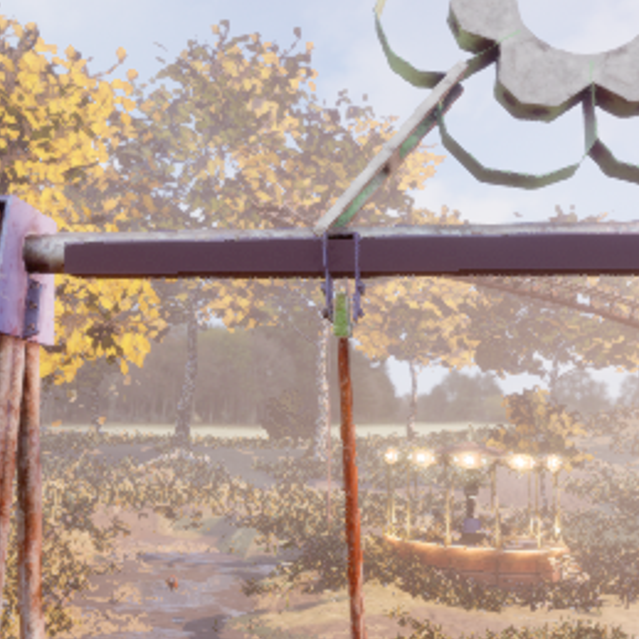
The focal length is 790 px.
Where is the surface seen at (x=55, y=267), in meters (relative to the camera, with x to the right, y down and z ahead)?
(-0.83, -0.17, 2.38)

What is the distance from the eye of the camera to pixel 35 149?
26.4 metres

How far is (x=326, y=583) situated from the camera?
31.6 meters

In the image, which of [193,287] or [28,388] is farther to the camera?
[193,287]

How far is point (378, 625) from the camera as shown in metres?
24.7

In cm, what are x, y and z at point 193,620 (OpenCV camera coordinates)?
(-425, 969, 2612)

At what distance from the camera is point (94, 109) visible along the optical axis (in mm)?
29045

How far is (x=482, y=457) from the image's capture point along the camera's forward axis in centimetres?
3413

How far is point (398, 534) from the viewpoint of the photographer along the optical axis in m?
36.1

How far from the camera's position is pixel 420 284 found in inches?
2976

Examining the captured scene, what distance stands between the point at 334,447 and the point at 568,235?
77818 millimetres

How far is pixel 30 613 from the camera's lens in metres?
2.57

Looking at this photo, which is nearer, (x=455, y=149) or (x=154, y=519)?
(x=455, y=149)

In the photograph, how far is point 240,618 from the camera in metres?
26.4

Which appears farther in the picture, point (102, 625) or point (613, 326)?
point (613, 326)

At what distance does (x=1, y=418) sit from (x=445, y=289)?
79.2 meters

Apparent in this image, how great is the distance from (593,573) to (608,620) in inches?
502

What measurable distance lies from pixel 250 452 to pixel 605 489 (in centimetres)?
3498

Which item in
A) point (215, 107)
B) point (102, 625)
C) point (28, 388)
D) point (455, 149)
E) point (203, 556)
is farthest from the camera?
point (215, 107)

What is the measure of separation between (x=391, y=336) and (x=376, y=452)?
11.8 metres

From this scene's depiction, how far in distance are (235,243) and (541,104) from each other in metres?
0.95

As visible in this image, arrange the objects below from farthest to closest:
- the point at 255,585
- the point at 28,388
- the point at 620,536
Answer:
1. the point at 620,536
2. the point at 255,585
3. the point at 28,388

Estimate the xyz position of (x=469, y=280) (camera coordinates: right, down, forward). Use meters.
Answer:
(7.60, -2.24, 42.64)
